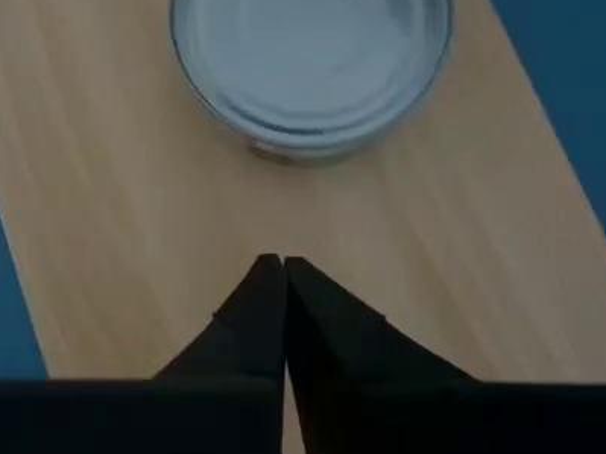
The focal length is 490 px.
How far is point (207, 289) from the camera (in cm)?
17.4
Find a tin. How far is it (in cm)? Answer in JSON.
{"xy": [309, 31], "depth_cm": 15.6}
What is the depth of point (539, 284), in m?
0.167
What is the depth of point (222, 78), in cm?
15.2
